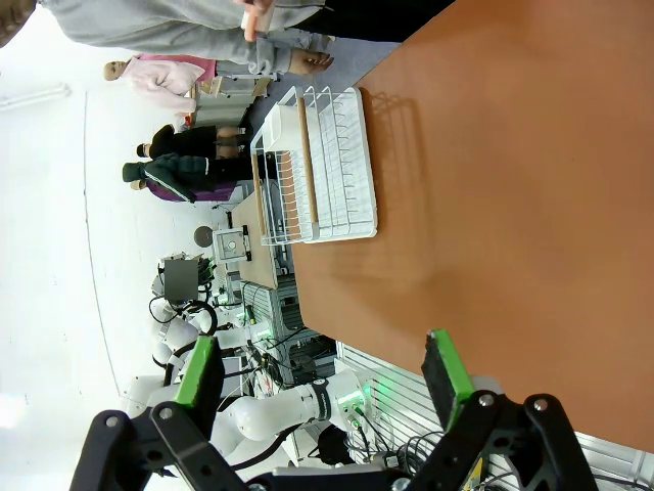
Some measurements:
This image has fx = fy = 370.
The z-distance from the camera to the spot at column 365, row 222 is 0.78 meters.
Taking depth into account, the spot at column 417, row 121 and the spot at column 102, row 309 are 5.24 meters apart.
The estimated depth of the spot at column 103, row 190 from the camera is 4.61 meters.
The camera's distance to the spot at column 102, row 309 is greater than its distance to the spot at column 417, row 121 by 3.94 meters.
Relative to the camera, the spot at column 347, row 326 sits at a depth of 0.92 meters.
